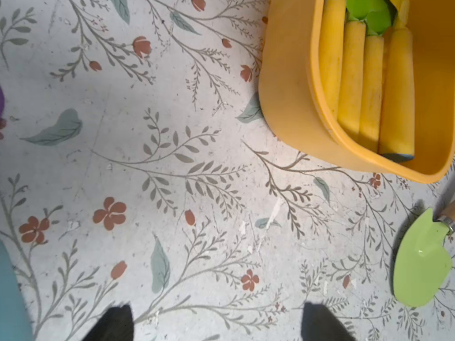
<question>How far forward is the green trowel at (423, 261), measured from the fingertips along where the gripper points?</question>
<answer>156 mm.</answer>
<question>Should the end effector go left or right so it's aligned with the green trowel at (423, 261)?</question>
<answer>Right.</answer>
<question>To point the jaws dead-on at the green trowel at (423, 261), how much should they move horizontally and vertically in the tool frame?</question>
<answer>Right by 212 mm, down by 138 mm.</answer>
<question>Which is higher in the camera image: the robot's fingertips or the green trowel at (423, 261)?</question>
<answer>The green trowel at (423, 261).</answer>
